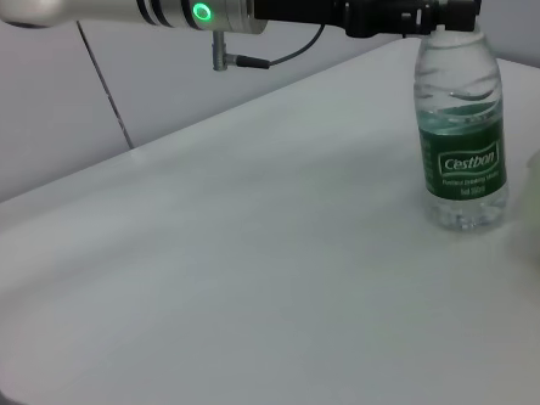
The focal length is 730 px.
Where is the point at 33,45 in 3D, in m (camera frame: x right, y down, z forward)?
(-0.263, -0.174, 0.843)

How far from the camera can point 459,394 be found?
0.412 m

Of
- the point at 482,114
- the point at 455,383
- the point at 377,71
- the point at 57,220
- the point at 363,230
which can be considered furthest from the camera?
the point at 377,71

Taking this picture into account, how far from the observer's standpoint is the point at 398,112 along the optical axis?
31.25 inches

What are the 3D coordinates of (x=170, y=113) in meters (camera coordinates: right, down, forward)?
(-0.124, -0.111, 0.935)

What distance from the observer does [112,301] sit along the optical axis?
24.16 inches

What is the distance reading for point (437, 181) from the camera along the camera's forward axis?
54.9cm

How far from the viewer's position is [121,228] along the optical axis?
28.85 inches

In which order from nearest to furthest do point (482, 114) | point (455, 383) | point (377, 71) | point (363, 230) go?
1. point (455, 383)
2. point (482, 114)
3. point (363, 230)
4. point (377, 71)

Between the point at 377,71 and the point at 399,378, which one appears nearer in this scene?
the point at 399,378

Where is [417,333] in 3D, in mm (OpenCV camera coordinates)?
(95, 84, 468)

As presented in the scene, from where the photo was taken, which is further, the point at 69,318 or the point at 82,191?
the point at 82,191

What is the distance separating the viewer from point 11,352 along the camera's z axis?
59.1cm

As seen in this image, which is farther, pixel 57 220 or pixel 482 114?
pixel 57 220

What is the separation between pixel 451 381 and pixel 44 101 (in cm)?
61.7

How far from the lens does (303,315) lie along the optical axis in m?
0.521

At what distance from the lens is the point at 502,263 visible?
1.663ft

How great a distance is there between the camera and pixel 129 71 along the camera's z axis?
2.939ft

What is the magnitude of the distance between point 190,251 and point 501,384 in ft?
1.053

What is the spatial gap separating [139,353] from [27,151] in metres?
0.426

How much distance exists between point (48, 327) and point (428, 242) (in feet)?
1.030

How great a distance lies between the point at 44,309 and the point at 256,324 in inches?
8.23

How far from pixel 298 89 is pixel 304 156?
20.9 cm
